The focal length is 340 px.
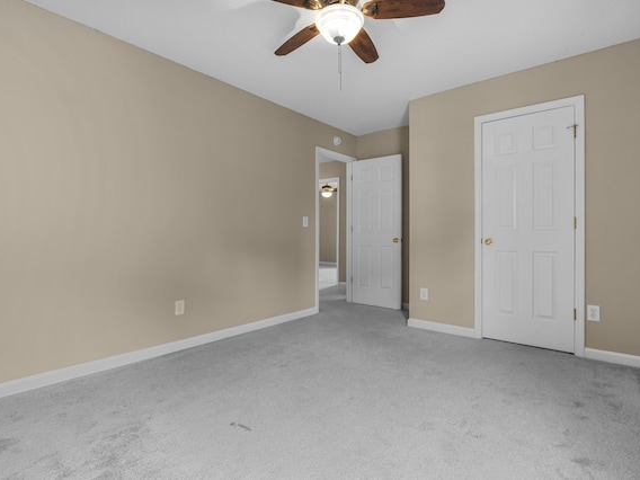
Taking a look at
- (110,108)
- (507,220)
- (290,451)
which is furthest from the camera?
(507,220)

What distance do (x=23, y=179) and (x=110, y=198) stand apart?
518 millimetres

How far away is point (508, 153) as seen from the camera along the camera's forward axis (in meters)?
3.23

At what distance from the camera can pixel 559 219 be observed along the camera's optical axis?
2957 mm

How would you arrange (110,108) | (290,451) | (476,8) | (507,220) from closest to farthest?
1. (290,451)
2. (476,8)
3. (110,108)
4. (507,220)

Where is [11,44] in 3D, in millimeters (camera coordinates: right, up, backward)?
(-1980, 1257, -2260)

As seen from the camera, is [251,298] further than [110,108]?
Yes

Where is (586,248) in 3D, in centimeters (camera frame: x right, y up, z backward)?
(222, -7, -282)

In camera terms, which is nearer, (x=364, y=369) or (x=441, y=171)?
(x=364, y=369)

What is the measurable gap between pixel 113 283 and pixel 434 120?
11.2 feet

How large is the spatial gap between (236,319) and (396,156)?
2.99 m

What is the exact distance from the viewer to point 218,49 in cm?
285

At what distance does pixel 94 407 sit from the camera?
2.06 metres

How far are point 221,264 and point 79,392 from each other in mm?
1506

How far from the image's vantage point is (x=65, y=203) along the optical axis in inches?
97.3

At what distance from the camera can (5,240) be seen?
7.33 ft

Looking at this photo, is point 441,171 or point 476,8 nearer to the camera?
point 476,8

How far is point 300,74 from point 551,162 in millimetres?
2417

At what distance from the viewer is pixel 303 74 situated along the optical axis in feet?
10.7

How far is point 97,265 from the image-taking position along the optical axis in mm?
2606

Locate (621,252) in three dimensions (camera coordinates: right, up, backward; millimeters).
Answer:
(2389, -102, -2671)

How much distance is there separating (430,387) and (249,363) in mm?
1381

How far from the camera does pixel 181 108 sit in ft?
10.3
